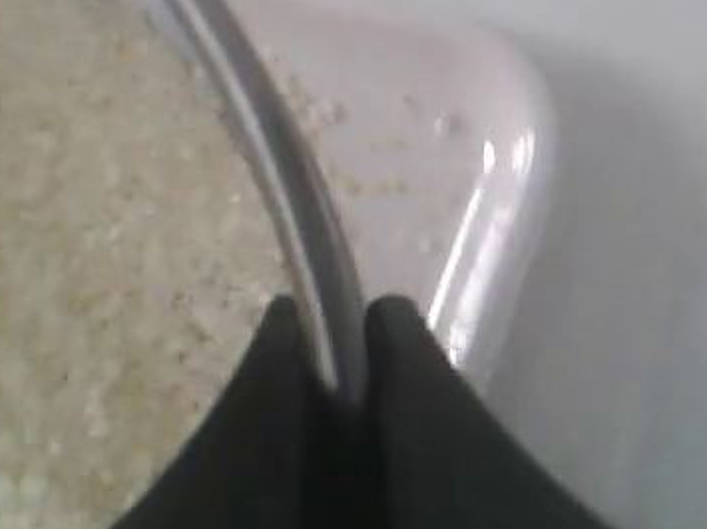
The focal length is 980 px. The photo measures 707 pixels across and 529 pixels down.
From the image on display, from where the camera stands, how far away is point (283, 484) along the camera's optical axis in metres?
0.085

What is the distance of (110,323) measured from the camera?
0.136m

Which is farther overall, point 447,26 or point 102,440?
point 447,26

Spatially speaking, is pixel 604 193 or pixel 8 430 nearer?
pixel 8 430

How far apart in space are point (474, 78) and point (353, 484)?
12.5cm

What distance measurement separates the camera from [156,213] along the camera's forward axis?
0.137 metres

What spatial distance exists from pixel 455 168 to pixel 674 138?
4.3cm

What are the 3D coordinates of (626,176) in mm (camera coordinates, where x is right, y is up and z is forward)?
(53, 18, 194)

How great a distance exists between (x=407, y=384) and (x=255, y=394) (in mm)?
15

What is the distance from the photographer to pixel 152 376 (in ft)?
0.443

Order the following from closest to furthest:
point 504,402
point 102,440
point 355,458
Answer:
point 355,458 → point 102,440 → point 504,402

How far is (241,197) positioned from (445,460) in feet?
0.199

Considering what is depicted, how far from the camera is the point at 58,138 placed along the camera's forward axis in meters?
0.140

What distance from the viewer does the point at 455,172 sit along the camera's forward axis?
198mm

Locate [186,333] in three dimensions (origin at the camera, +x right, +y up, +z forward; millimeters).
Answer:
(-23, -9, 135)

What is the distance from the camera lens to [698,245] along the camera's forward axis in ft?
0.623

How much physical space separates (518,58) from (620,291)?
50 mm

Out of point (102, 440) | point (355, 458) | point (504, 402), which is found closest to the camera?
point (355, 458)

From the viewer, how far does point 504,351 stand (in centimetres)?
19.3

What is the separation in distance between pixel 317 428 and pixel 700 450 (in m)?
0.109

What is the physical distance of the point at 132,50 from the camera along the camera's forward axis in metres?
0.140

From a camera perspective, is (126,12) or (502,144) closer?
(126,12)

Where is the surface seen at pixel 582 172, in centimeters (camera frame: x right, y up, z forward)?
(4.5, 1.8, 19.6)
